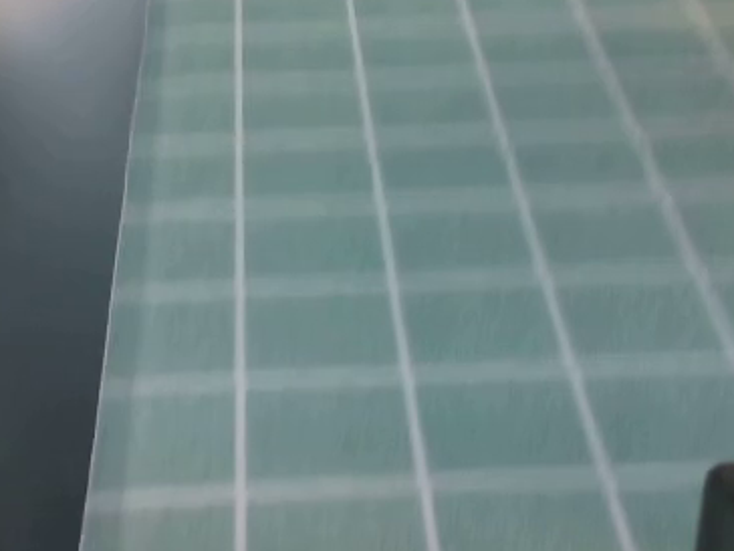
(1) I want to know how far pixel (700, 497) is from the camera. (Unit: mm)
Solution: 338 millimetres.
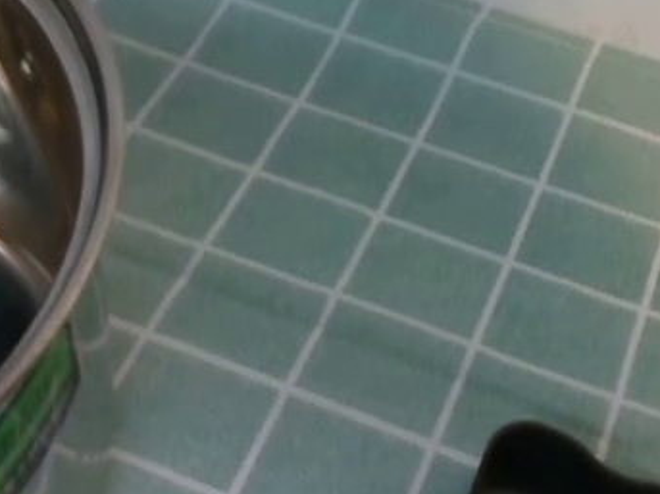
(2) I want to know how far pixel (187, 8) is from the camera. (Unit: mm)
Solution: 510 millimetres.
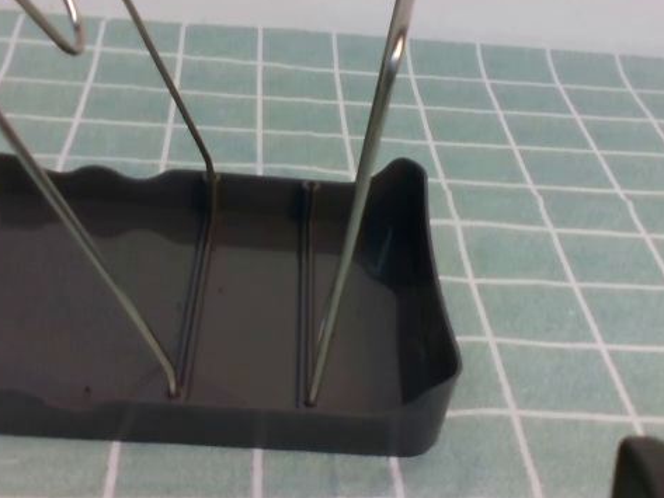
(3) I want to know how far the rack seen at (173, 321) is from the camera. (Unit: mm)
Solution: 413 millimetres.
